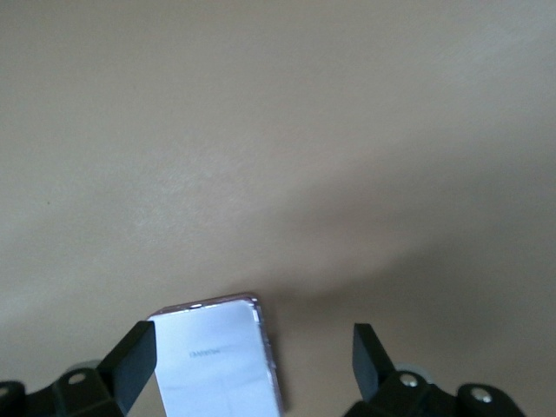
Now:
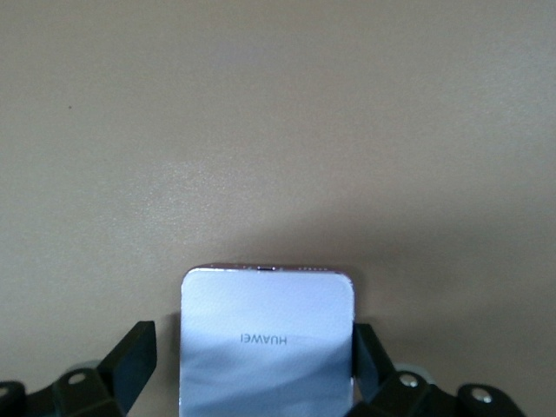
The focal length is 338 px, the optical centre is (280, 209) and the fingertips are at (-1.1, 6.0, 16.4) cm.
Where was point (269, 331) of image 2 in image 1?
[207, 347]
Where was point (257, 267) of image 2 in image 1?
[190, 306]
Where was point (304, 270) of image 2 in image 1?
[221, 302]
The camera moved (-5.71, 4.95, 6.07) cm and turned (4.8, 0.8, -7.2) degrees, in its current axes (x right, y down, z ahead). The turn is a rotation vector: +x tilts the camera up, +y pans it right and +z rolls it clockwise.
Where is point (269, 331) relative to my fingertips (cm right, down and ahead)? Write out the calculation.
Match in image 1: (207, 347)
Lens distortion: small
With the camera's turn undone = (207, 347) rotated by (-4.8, -0.8, 7.2) degrees = (180, 371)
Disparity in x = 180 - 269 = -89 px
Pixels from centre = 180 - 280 = -100 px
Depth = (focal length * move right - pixels from centre * move ahead) / disparity = (338 * (-5.71) - (-100) * 6.07) / (-89) = (-1929.98 - (-607)) / (-89) = -1322.98 / (-89) = 14.9 cm
Right of the camera = (x - centre x) * depth / focal length = (269 - 280) * 14.9 / 338 = -0.5 cm
Down from the camera = (y - centre y) * depth / focal length = (331 - 209) * 14.9 / 338 = 5.4 cm
Offset = (right, down, depth) - fingertips = (-0.5, 5.4, 14.9) - (-1.1, 6.0, 16.4) = (0.6, -0.6, -1.5) cm
Between the fingers? yes
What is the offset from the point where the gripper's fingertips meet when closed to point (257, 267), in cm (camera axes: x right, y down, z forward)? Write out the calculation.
Match in image 1: (190, 306)
Lens distortion: small
With the camera's turn undone = (190, 306) rotated by (-4.8, -0.8, 7.2) degrees = (169, 325)
Disparity in x = 169 - 257 = -88 px
Pixels from centre = 169 - 280 = -111 px
Depth = (focal length * move right - pixels from centre * move ahead) / disparity = (338 * (-5.71) - (-111) * 6.07) / (-88) = (-1929.98 - (-673.77)) / (-88) = -1256.21 / (-88) = 14.3 cm
Right of the camera = (x - centre x) * depth / focal length = (257 - 280) * 14.3 / 338 = -1.0 cm
Down from the camera = (y - centre y) * depth / focal length = (267 - 209) * 14.3 / 338 = 2.5 cm
Offset = (right, down, depth) - fingertips = (-1.0, 2.5, 14.3) - (-1.1, 6.0, 16.4) = (0.1, -3.5, -2.1) cm
Between the fingers? no
